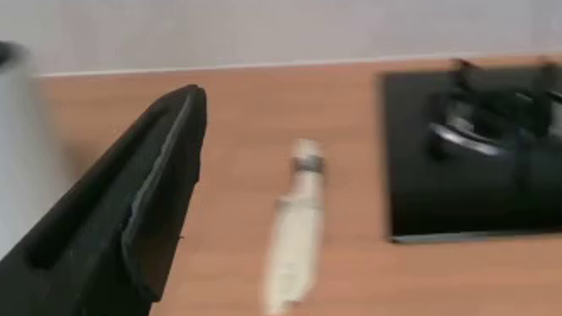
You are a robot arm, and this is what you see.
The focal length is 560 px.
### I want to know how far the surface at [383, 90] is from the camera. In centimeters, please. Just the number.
80.2

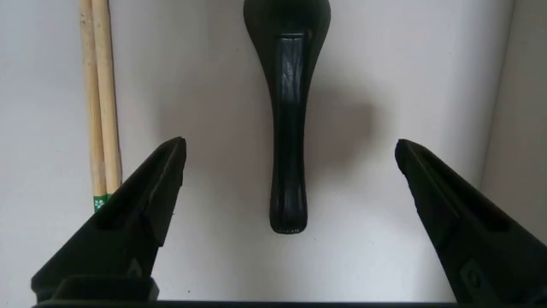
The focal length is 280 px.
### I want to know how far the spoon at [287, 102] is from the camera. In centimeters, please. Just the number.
14.5

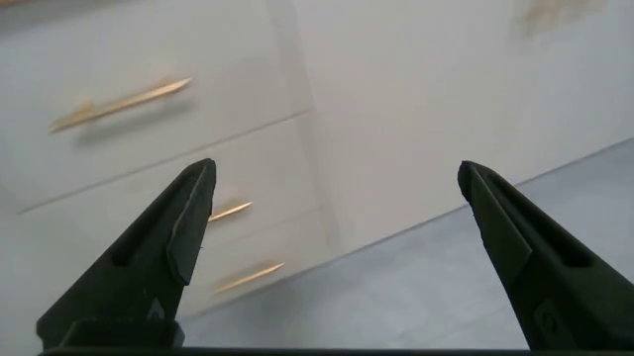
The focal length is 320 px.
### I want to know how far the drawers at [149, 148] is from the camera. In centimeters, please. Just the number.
40.9

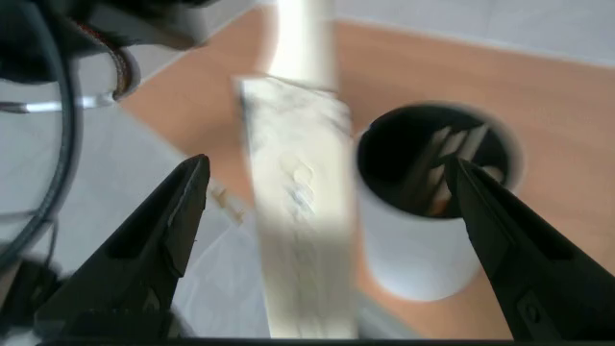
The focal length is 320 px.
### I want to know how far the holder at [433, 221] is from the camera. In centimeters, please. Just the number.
25.9

